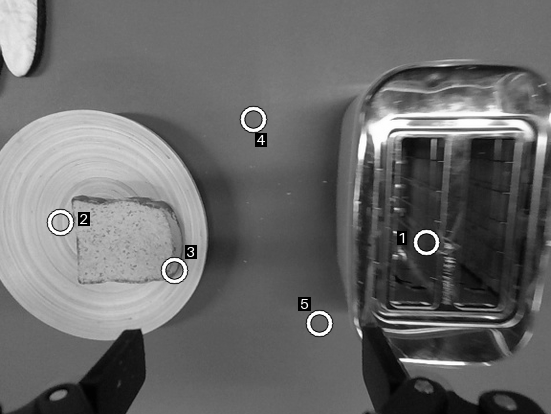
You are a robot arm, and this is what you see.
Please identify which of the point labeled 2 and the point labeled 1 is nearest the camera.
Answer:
the point labeled 1
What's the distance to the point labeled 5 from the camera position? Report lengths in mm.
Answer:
508 mm
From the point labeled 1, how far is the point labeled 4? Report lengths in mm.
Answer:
258 mm
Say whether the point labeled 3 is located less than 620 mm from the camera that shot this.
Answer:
yes
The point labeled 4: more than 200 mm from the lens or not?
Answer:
yes
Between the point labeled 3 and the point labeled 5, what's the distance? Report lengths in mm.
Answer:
206 mm
